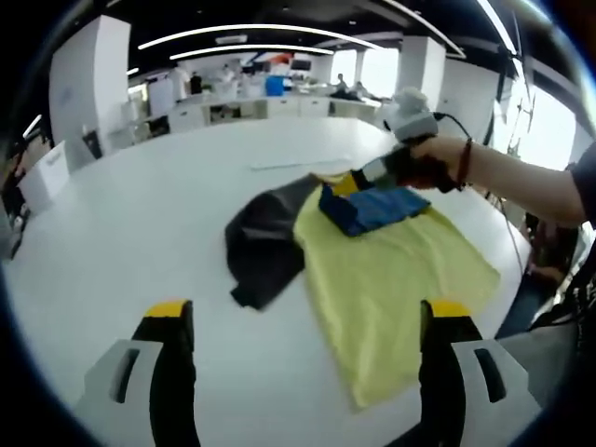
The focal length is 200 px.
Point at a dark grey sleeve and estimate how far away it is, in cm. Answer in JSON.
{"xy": [264, 247], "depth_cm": 26.6}
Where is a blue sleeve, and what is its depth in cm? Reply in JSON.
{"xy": [372, 207], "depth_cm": 37.4}
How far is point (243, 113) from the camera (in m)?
3.923
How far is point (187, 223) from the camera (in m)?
0.307
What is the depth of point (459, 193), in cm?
49.5
